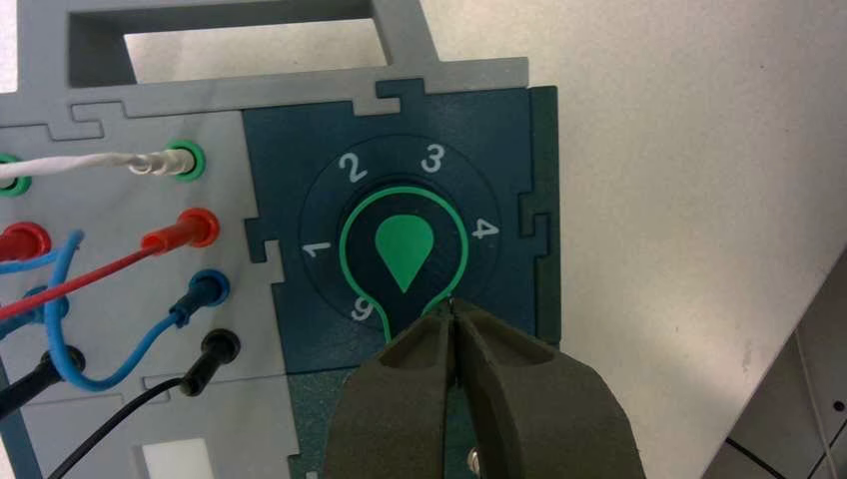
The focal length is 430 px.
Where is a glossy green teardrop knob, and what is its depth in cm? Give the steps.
Pixel: (405, 246)
Opposite edges: (352, 287), (456, 210)
Size in the image = √((456 - 352)² + (287 - 210)²) = 129 px
Physical size ≈ 4.3 cm
Depth = focal length × physical size / size in the image = 430 × 4.3 / 129 = 14.3 cm
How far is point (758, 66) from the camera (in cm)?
25.2
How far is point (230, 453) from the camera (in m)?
0.178
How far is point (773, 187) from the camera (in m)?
0.269
